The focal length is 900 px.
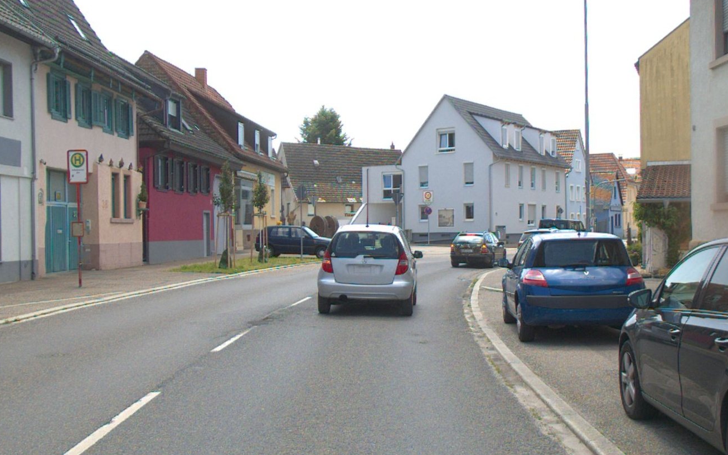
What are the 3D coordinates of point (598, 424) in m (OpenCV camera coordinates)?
(1.87, 1.50, 7.13)

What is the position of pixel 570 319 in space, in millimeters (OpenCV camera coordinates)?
(2733, 1157, 11861)

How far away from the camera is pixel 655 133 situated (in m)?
30.7

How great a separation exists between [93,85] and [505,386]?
75.1ft

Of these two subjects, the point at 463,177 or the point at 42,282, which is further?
the point at 463,177

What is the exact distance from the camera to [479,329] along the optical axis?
14232mm

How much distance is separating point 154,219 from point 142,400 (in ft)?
87.1

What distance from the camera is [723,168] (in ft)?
62.1

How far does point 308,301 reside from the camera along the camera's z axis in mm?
18584

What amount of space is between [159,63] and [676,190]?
29822 mm

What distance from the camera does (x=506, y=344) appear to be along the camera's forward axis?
12.1 meters

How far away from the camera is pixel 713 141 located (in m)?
19.5

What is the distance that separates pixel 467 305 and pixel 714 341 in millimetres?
13328

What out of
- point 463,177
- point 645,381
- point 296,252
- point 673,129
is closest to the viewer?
point 645,381

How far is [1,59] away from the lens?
73.3ft

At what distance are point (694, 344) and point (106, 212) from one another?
2579cm

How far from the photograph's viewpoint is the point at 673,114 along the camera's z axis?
30.5m

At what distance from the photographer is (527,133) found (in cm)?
7830

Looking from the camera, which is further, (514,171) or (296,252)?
(514,171)

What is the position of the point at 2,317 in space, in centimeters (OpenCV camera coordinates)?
(-590, 140, 1477)

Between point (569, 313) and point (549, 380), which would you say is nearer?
point (549, 380)

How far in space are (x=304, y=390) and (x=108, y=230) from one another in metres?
22.2

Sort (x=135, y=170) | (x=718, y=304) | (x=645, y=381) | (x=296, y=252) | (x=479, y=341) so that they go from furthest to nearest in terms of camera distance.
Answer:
(x=296, y=252) > (x=135, y=170) > (x=479, y=341) > (x=645, y=381) > (x=718, y=304)
